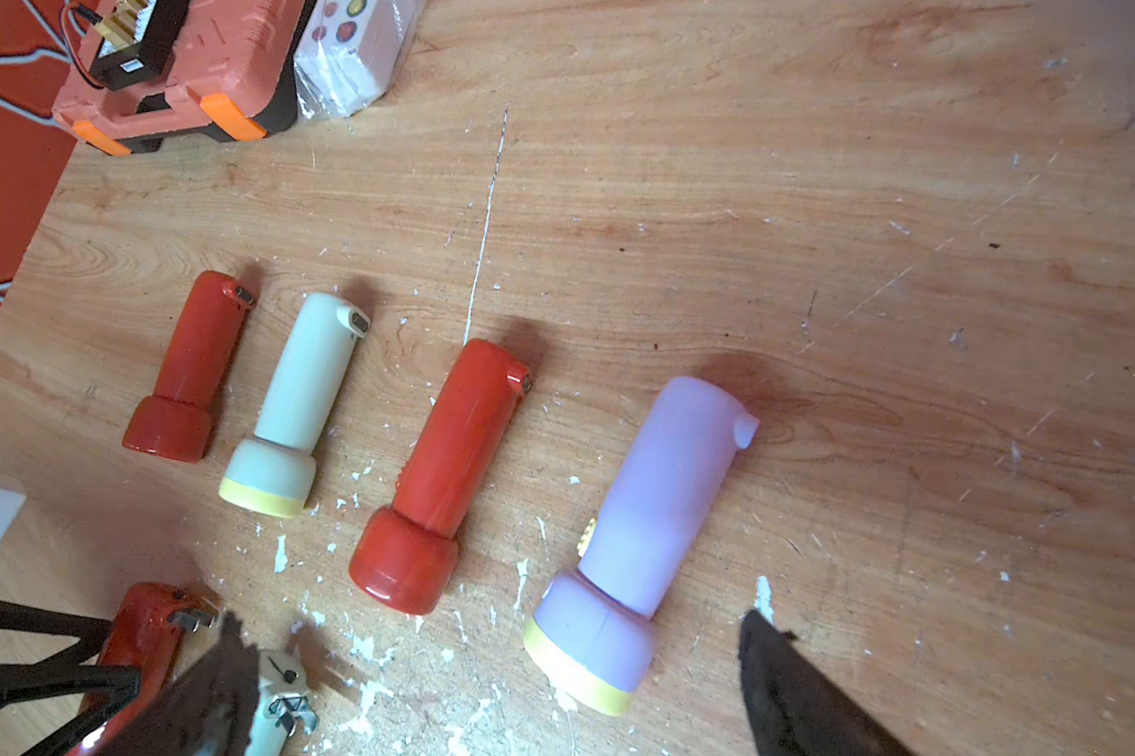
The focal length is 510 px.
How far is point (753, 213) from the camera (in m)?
0.248
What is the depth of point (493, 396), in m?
0.246
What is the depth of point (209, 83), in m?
0.383
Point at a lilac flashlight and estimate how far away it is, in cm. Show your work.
Position in the image: (650, 525)
Edge pixels: (565, 692), (722, 389)
Size in the image = sqrt((722 - 565)**2 + (692 - 389)**2) = 341 px
Actual size ~ 12.2 cm
Distance = focal length * actual size / size in the image = 510 * 12.2 / 341 = 18.2 cm
